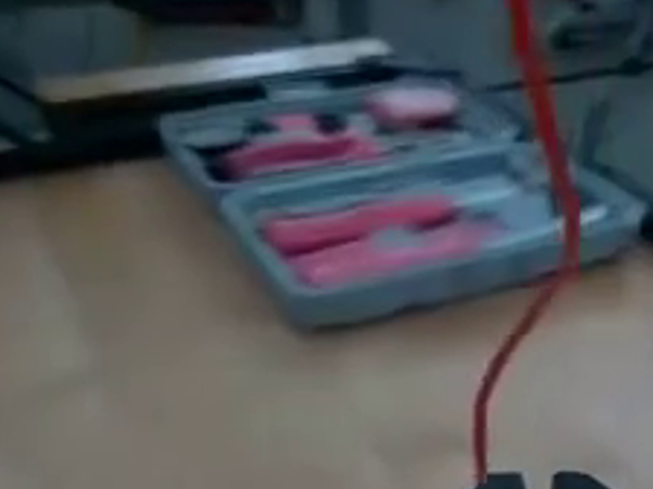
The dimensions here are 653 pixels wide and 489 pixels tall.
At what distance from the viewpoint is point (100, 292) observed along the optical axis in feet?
1.606

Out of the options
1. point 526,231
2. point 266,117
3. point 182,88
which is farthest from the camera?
point 182,88

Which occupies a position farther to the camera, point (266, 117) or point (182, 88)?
point (182, 88)

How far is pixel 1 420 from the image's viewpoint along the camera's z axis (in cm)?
40.1

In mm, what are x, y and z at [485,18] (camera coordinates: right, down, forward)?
(633, -880, 3779)

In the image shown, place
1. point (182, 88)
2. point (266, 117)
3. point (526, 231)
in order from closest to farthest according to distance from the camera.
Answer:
point (526, 231)
point (266, 117)
point (182, 88)

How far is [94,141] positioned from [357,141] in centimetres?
16.5

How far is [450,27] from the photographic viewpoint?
12.037ft

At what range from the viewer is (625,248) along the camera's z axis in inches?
20.03

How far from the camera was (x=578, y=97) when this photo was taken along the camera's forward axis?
2991 mm

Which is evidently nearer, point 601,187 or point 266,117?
point 601,187

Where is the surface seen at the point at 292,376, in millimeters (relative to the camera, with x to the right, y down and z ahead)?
(-14, 59, 419)

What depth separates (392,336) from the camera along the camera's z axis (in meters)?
0.444

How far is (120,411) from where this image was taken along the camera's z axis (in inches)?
15.86

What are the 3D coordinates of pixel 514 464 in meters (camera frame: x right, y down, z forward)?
(0.074, 0.086, 0.361)

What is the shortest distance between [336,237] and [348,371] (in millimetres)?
97

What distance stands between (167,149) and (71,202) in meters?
0.077

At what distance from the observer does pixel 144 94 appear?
697mm

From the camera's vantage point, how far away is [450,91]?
2.230ft

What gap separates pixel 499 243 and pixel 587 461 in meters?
0.147

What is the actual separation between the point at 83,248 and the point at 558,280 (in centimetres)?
25.4

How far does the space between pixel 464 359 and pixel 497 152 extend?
0.627ft
